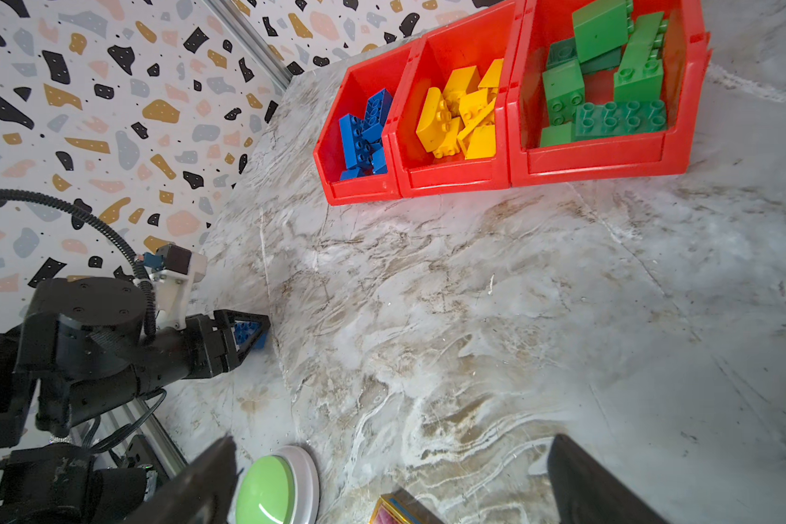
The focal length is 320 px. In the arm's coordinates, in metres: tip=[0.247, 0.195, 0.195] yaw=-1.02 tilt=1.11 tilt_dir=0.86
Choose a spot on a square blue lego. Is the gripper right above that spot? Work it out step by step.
Square blue lego: at (378, 110)
Going straight down, the gripper lands at: (520, 466)
Error right in the picture ≈ -0.088 m
Error up in the picture ≈ 0.387 m
Picture right, in the arm's axes = (cos(yaw), sin(yaw)) = (cos(-1.02), sin(-1.02)) = (0.523, -0.852)
Picture up, in the arm's axes = (-sin(yaw), cos(yaw)) = (0.852, 0.523)
Move = error right × picture right + error up × picture up = -0.088 × (0.523, -0.852) + 0.387 × (0.852, 0.523) = (0.284, 0.277) m
Goal = tip + move = (0.247, 0.195) + (0.284, 0.277) = (0.531, 0.472) m
Length of the move = √(0.284² + 0.277²) = 0.397 m
Lined up (within 0.02 m)? 0.397 ≥ 0.02, so no
